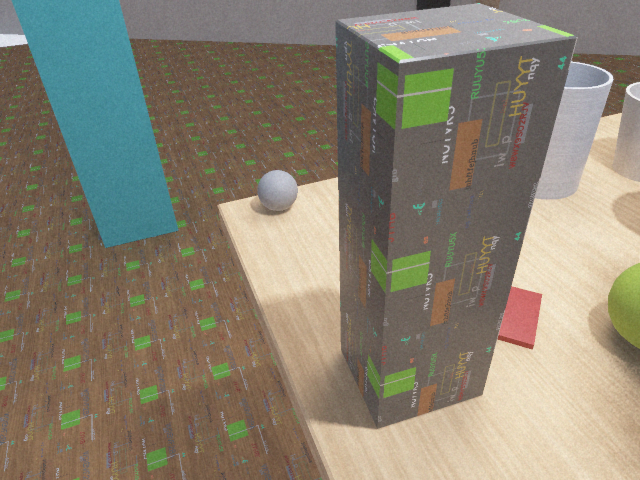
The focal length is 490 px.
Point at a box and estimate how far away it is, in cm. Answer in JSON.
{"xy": [436, 192], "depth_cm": 20.1}
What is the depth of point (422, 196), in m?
0.200
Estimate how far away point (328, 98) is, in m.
2.759
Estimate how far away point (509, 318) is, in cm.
35.5
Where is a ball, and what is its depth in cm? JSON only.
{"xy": [277, 190], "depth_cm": 46.2}
